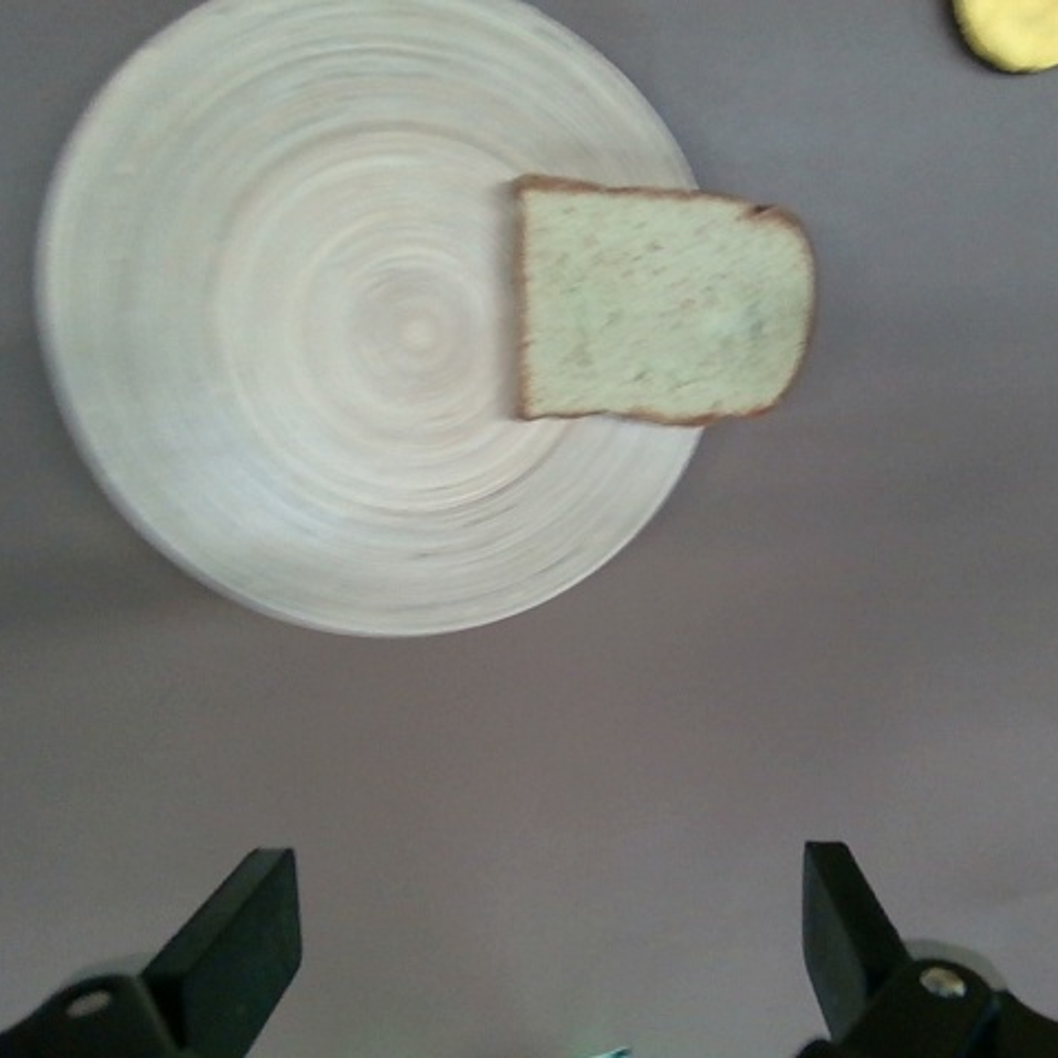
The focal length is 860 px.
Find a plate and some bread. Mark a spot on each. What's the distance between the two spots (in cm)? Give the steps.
Plate: pixel (276, 303), depth ≈ 40.1 cm
Bread: pixel (668, 303), depth ≈ 40.9 cm
Gap across the image ≈ 18.5 cm
Depth gap = 40.9 - 40.1 = 0.8 cm
Total distance = √(gap across the image² + depth gap²) = √(18.5² + 0.8²) = 18.5 cm
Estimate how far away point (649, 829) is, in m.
0.577
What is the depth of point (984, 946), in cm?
71.9
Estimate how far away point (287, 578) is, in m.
0.431
